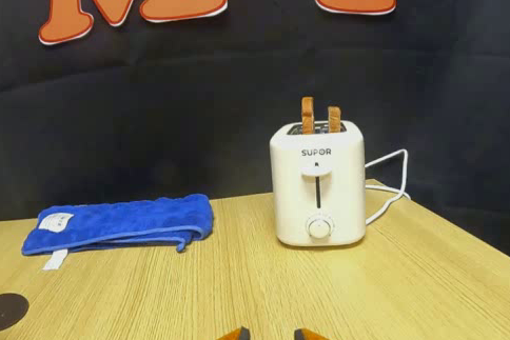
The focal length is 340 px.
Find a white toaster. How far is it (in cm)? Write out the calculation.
Pixel: (313, 158)
Opposite edges: (272, 184), (363, 182)
Size in pixels = √((363 - 272)² + (184 - 182)²) = 91 px
Actual size ≈ 12.3 cm
Depth = focal length · actual size / size in pixels = 340 · 12.3 / 91 = 46.0 cm
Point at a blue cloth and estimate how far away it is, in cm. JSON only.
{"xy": [150, 221], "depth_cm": 54.8}
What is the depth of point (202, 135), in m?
0.66
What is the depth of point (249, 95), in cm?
63.1
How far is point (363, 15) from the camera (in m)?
0.57
